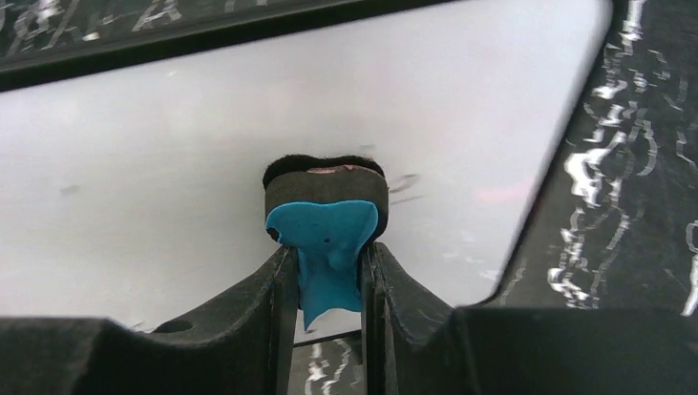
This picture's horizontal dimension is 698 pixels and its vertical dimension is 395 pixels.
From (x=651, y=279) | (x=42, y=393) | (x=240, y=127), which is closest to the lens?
(x=42, y=393)

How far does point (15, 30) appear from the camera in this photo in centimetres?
28.9

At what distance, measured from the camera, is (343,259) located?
0.13m

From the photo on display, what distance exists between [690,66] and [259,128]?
334 mm

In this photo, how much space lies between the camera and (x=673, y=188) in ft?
0.94

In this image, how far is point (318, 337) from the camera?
0.912ft

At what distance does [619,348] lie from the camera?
32 mm

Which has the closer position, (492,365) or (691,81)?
(492,365)

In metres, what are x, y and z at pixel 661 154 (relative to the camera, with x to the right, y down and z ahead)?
(0.222, -0.031, 0.289)

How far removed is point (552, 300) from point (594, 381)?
0.28 meters

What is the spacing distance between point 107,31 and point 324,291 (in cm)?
26.5

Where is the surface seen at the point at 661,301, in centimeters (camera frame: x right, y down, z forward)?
(21.8, 7.3, 28.3)

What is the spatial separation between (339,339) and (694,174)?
0.907 feet

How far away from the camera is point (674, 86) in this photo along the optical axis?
11.52 inches

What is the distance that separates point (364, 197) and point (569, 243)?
22.5cm

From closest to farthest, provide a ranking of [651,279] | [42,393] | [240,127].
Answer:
[42,393]
[240,127]
[651,279]

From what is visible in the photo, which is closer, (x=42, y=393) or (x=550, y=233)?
(x=42, y=393)

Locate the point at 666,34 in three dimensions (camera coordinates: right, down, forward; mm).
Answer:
(230, -118, 295)

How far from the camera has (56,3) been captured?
29.1 cm

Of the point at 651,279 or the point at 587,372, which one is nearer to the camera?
the point at 587,372

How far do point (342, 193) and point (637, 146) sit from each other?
270 mm

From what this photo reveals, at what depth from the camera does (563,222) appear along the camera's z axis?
0.28m

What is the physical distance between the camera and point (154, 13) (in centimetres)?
29.1
